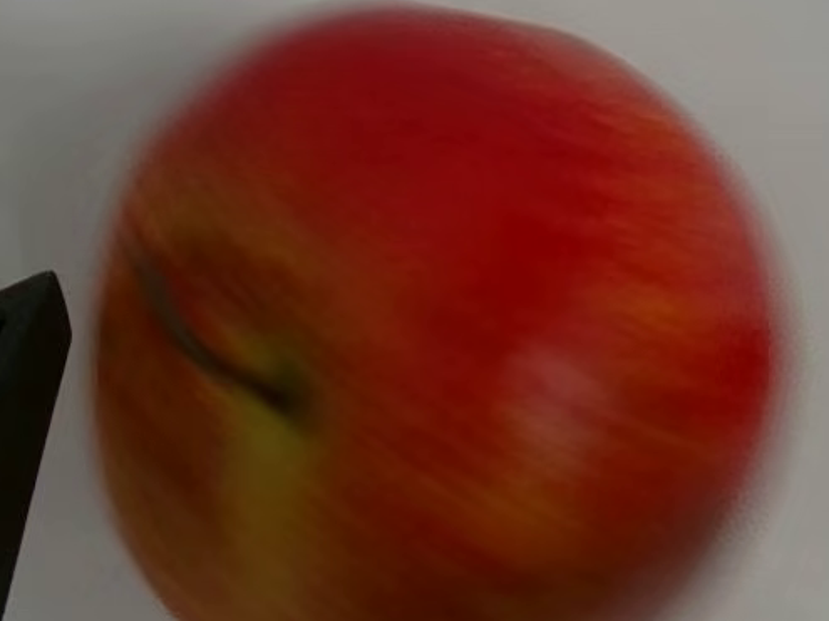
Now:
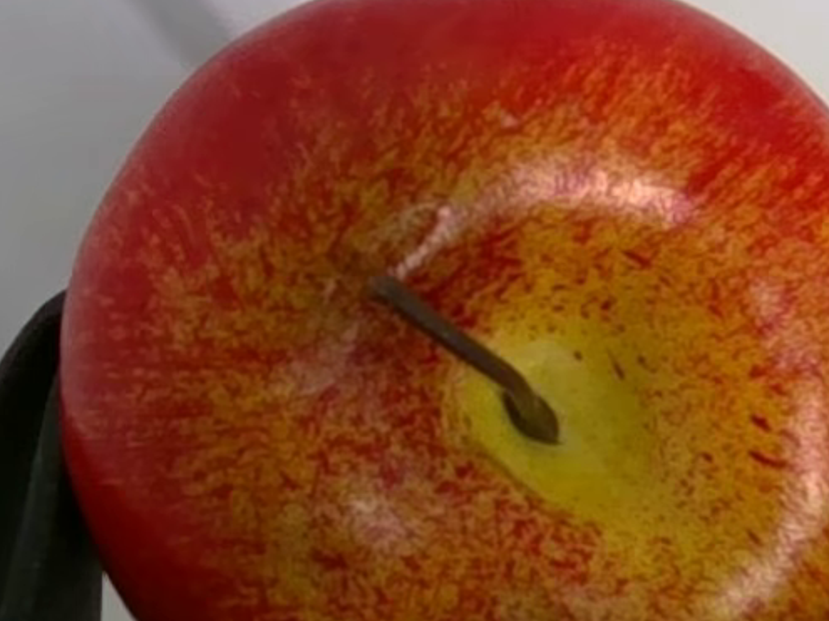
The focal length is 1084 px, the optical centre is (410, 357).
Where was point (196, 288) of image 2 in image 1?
moved
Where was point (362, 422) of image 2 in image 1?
moved
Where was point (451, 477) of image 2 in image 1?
moved
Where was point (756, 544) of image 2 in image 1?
moved
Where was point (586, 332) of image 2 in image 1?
moved
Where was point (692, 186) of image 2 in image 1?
moved
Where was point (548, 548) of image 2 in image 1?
moved
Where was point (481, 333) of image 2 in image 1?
moved
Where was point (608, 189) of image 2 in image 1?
moved
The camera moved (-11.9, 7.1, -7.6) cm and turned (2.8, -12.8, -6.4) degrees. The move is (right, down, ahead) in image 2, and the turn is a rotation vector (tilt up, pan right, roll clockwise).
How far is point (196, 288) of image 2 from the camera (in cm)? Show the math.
Same point in image 1: it moved, so can't triangulate
Depth by eye ≈ 8.4 cm
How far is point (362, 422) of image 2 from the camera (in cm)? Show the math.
Same point in image 1: it moved, so can't triangulate
Depth by eye ≈ 7.9 cm
